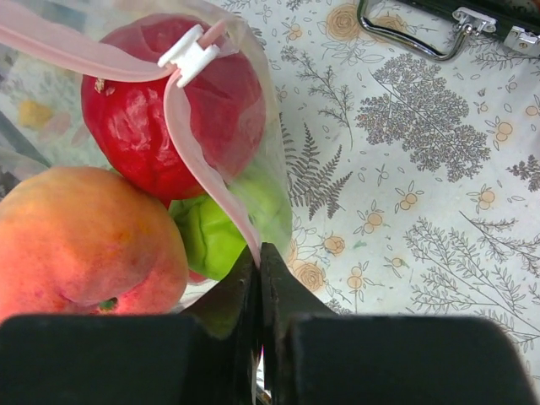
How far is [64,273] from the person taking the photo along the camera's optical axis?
11.7cm

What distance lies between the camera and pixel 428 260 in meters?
0.322

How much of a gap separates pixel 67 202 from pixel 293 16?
0.339m

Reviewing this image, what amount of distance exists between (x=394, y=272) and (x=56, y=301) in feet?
0.921

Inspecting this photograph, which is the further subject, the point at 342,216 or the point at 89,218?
the point at 342,216

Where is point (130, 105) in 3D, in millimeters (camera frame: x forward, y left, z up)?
(130, 50, 35)

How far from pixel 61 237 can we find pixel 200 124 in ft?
0.200

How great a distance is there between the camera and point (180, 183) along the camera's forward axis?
14.4 centimetres

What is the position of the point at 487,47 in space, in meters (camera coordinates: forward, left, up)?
(0.325, -0.192, 0.137)

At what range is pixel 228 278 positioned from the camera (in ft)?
0.337

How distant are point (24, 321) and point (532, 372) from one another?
368mm

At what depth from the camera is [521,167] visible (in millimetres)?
308

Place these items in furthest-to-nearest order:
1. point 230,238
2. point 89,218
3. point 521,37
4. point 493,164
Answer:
point 493,164 > point 521,37 > point 230,238 > point 89,218

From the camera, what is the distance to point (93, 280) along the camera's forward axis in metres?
0.120

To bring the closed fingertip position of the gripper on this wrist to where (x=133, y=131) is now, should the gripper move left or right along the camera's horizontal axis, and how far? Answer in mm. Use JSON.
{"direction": "left", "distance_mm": 46}

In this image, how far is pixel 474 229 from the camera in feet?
1.030

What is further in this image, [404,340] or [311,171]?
[311,171]

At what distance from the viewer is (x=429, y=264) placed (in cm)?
32.1

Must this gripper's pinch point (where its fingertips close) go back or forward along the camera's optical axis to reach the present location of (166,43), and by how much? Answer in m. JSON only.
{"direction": "back", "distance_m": 0.028}

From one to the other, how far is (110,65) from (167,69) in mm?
16

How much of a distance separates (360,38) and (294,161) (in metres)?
0.137

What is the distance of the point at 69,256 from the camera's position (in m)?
0.118

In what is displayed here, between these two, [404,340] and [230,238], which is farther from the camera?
[230,238]

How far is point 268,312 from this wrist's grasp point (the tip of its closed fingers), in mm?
70

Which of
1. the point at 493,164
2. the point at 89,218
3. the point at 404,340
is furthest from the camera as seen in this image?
the point at 493,164

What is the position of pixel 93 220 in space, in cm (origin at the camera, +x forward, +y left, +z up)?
(12.5, 6.1, -0.6)

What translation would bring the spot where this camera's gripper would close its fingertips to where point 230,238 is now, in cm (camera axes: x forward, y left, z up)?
(1.9, 1.4, 0.3)
